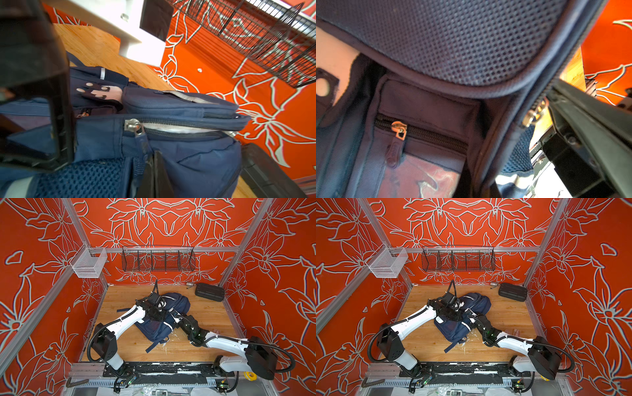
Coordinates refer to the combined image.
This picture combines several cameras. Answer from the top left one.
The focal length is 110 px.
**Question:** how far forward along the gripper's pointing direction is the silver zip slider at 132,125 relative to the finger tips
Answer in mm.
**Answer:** Approximately 31 mm.

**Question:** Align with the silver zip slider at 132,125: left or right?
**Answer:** My answer: left.

